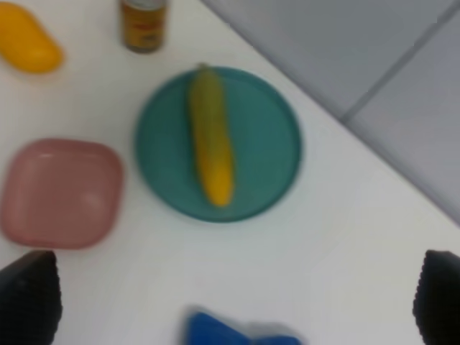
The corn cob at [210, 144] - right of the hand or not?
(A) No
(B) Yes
A
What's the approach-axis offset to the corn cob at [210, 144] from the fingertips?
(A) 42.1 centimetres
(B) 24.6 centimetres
A
